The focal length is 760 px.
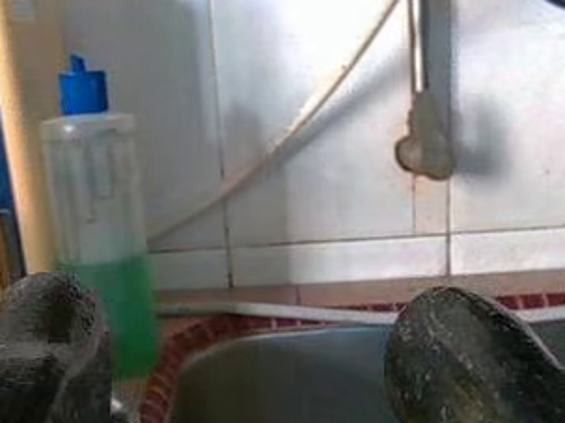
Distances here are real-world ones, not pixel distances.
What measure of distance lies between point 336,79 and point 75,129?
0.756ft

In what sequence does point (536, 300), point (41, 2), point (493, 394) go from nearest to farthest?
point (493, 394) → point (41, 2) → point (536, 300)

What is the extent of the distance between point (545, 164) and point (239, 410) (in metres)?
0.34

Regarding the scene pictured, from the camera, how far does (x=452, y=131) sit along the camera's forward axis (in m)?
0.66

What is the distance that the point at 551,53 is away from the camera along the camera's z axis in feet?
2.13

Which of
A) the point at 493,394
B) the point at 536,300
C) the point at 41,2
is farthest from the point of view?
the point at 536,300

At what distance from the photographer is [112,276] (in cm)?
47.4

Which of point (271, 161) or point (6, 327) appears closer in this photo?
point (6, 327)

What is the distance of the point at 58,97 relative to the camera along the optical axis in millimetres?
516

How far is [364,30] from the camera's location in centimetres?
64.1

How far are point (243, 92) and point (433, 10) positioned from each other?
16.7 centimetres

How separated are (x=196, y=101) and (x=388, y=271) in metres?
0.23

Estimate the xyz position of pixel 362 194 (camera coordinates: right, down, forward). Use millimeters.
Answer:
(68, -13, 666)

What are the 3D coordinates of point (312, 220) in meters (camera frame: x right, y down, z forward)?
(0.025, 0.009, 0.668)

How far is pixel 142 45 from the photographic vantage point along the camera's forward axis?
0.64 metres

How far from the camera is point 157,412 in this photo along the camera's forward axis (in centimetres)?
45.2

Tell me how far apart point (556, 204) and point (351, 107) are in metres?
0.20

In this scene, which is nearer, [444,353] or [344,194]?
[444,353]

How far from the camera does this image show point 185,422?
20.14 inches

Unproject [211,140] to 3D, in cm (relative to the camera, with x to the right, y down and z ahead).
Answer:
(-6.3, -6.1, 65.2)

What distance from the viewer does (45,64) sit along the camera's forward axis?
0.51 meters

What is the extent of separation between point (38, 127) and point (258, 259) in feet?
0.86
